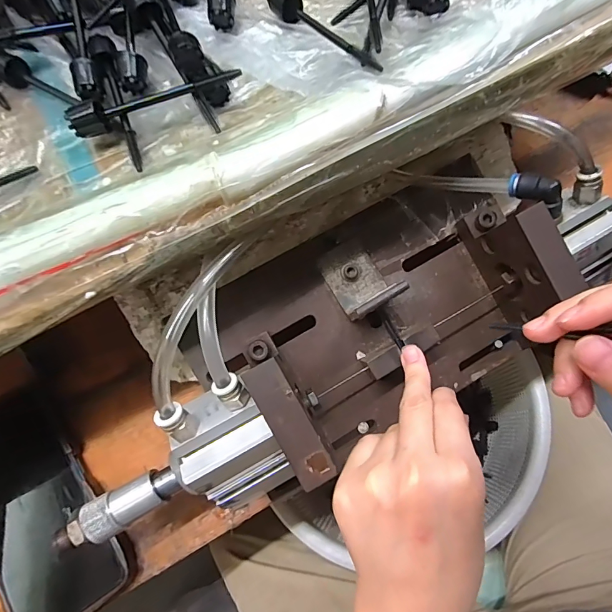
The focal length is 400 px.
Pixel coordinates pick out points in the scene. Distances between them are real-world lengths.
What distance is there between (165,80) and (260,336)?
0.501ft

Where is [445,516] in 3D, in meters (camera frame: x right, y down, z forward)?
(0.060, 0.090, 0.157)

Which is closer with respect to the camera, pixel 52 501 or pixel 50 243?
pixel 50 243

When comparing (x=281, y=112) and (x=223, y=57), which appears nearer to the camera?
(x=281, y=112)

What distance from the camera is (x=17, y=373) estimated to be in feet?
1.19

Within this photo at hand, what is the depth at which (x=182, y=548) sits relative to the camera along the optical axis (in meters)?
0.29

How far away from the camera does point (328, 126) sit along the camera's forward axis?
0.663ft

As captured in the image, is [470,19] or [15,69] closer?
[470,19]

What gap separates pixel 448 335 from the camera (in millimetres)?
280

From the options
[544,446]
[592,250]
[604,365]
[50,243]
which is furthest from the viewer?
[544,446]

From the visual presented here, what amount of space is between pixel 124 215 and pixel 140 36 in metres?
0.12

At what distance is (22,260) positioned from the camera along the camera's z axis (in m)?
0.20

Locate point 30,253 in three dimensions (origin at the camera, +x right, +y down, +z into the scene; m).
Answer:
(-0.119, -0.021, 0.199)

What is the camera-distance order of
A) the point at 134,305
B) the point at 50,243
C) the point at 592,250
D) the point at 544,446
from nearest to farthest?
the point at 50,243 → the point at 592,250 → the point at 134,305 → the point at 544,446

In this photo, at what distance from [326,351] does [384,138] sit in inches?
5.44

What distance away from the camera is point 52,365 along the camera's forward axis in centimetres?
34.0

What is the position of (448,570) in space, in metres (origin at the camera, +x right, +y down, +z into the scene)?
(0.062, 0.115, 0.158)

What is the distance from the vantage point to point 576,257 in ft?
0.73

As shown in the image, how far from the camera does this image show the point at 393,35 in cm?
23.6

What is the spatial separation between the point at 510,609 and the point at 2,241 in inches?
19.62

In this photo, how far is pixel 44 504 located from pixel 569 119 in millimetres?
536

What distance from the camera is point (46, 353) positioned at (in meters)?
0.34

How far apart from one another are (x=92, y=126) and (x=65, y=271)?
0.248 feet
